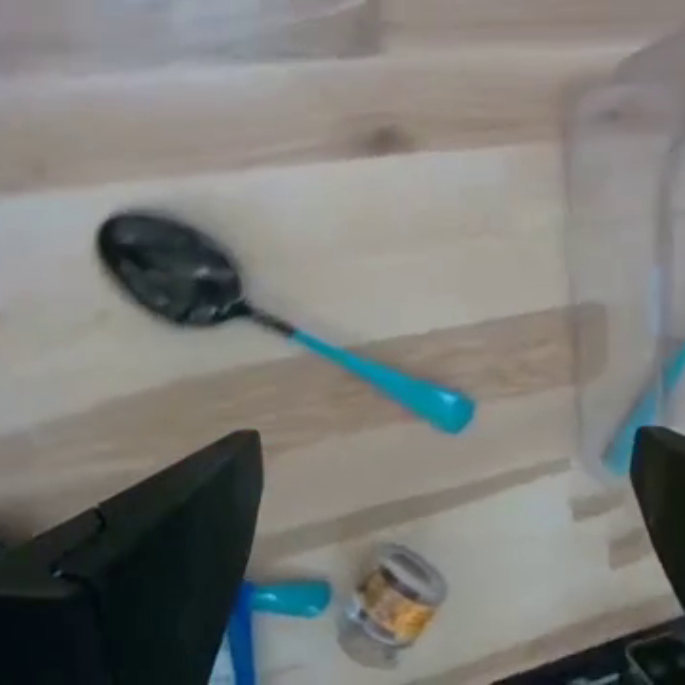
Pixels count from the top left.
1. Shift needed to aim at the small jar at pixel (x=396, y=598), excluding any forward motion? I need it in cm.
1cm left and 17cm down
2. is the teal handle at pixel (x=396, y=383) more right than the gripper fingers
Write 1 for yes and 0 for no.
0
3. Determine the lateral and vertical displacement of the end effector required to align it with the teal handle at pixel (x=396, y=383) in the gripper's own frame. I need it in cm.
1cm left and 7cm down
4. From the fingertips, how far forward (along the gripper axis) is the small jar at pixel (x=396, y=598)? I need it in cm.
Approximately 15cm
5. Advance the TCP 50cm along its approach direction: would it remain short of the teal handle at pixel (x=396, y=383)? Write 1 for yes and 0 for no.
0
